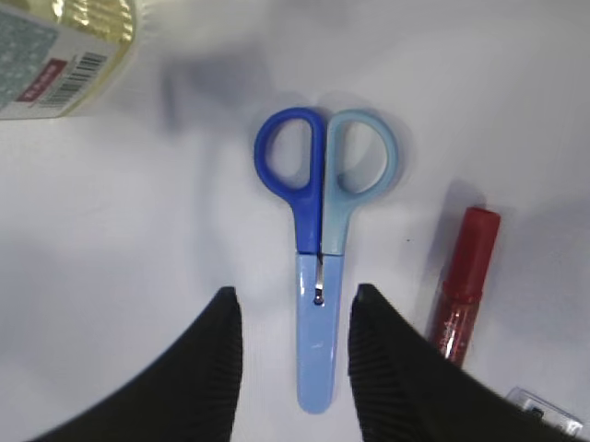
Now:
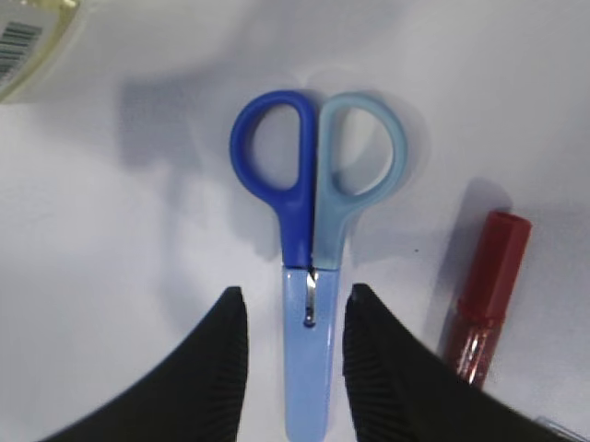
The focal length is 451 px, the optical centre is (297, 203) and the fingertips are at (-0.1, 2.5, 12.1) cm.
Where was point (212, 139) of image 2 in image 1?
[238, 147]
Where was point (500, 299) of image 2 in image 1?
[477, 280]
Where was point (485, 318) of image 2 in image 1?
[465, 296]
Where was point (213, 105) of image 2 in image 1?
[240, 119]
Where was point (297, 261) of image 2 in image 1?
[308, 248]
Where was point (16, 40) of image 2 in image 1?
[88, 65]
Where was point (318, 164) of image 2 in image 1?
[326, 167]
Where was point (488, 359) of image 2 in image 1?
[469, 331]
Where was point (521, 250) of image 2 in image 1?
[493, 239]
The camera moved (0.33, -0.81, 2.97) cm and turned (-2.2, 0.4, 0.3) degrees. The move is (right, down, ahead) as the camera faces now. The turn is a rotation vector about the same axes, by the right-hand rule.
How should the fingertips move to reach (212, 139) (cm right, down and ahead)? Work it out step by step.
Same point in image 1: (238, 147)
Lens distortion: small
Without the rotation = (238, 147) rotated by (2.2, -0.4, -0.3) degrees = (234, 130)
Parallax in x = 234 - 212 = 22 px
Pixels from centre = 234 - 297 = -63 px
Depth = (focal length * move right - pixels from centre * move ahead) / parallax = (451 * 0.33 - (-63) * 2.97) / 22 = (148.83 - (-187.11)) / 22 = 335.94 / 22 = 15.3 cm
Right of the camera = (x - centre x) * depth / focal length = (212 - 297) * 15.3 / 451 = -2.9 cm
Down from the camera = (y - centre y) * depth / focal length = (139 - 203) * 15.3 / 451 = -2.2 cm
From the fingertips = (right, down, depth) - fingertips = (-2.9, -2.2, 15.3) - (-0.1, 2.5, 12.1) = (-2.8, -4.7, 3.2) cm
Between the fingers? no
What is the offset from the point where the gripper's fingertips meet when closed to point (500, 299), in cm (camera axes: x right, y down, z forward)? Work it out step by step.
Same point in image 1: (477, 280)
Lens distortion: small
Without the rotation = (477, 280) rotated by (2.2, -0.4, -0.3) degrees = (473, 261)
Parallax in y = 261 - 299 = -38 px
Pixels from centre = 261 - 203 = 58 px
Depth = (focal length * move down - pixels from centre * move ahead) / parallax = (451 * (-0.81) - 58 * 2.97) / (-38) = (-365.31 - 172.26) / (-38) = -537.57 / (-38) = 14.1 cm
Right of the camera = (x - centre x) * depth / focal length = (500 - 297) * 14.1 / 451 = 6.3 cm
Down from the camera = (y - centre y) * depth / focal length = (299 - 203) * 14.1 / 451 = 3.0 cm
From the fingertips = (right, down, depth) - fingertips = (6.3, 3.0, 14.1) - (-0.1, 2.5, 12.1) = (6.4, 0.5, 2.0) cm
Between the fingers? no
